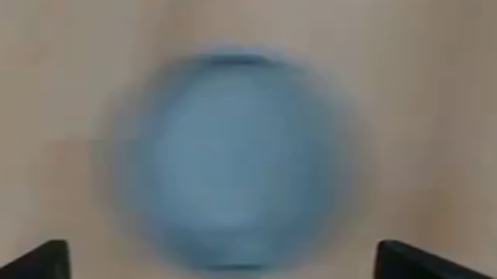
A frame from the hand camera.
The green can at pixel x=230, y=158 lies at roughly 8.5 inches from the camera.
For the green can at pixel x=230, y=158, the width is 3.8 inches.
